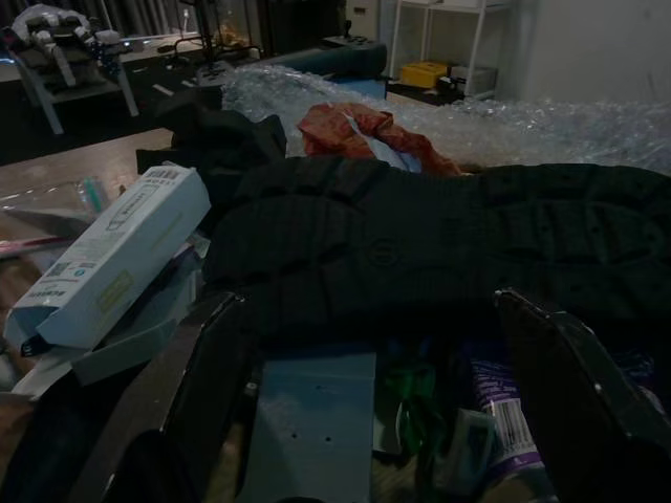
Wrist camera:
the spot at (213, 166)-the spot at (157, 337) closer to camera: spot at (157, 337)
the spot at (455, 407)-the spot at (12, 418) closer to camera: spot at (455, 407)
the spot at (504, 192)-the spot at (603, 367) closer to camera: spot at (603, 367)
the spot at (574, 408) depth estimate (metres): 0.075
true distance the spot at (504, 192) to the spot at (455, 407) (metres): 0.087
